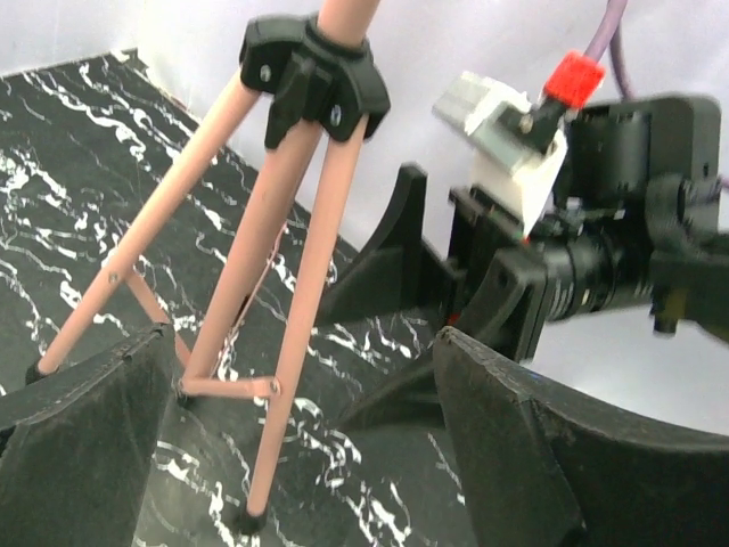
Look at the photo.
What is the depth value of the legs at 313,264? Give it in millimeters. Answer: It's roughly 221mm from the lens.
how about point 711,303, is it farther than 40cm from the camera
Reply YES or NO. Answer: NO
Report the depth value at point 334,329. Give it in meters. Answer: I'd say 0.514m.
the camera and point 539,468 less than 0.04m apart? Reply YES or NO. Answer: NO
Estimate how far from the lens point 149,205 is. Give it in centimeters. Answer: The depth is 23.1cm.
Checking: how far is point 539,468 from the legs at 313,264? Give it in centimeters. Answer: Somewhere around 14.8cm.
